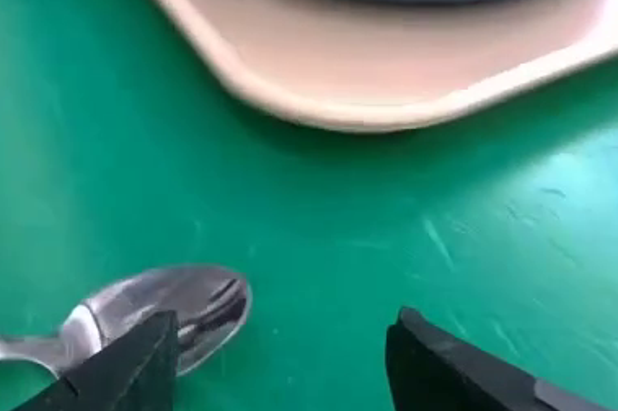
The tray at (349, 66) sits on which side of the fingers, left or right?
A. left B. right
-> B.
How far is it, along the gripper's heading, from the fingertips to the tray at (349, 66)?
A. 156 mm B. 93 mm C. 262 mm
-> A.
